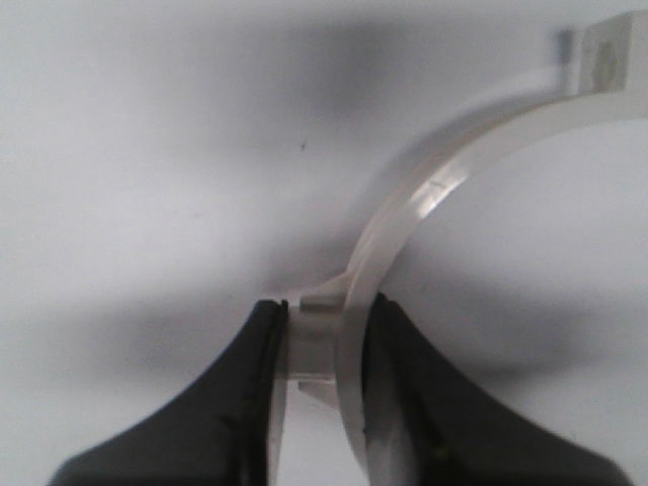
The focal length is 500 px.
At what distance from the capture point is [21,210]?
0.133m

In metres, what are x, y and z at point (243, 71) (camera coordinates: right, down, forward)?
(-0.021, -0.039, 0.129)

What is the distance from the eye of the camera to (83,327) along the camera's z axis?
0.463ft

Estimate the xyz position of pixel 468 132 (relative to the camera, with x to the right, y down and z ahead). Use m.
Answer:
(0.038, -0.023, 0.132)

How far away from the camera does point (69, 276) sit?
13.8cm

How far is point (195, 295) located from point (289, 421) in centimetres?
4.8

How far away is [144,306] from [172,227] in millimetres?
25

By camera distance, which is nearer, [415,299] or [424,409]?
[424,409]

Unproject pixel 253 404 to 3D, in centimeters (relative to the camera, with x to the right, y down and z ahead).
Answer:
(-1.1, 2.8, 7.5)

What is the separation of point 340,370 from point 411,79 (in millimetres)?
77

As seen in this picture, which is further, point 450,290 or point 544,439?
point 450,290

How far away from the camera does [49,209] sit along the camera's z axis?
0.134m

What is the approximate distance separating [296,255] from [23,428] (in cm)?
9.5

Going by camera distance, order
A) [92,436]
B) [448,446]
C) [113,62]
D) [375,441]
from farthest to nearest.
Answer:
[92,436], [113,62], [375,441], [448,446]

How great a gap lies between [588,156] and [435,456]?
10.7cm

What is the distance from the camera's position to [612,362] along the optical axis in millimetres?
153

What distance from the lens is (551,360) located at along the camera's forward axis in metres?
0.152

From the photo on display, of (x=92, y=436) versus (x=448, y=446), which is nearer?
(x=448, y=446)

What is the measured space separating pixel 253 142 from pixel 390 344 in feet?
0.215

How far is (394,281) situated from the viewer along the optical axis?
0.144 meters

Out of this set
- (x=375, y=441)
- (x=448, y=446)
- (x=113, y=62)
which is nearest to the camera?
(x=448, y=446)

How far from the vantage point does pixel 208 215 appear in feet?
0.448

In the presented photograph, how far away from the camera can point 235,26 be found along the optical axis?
0.127 m
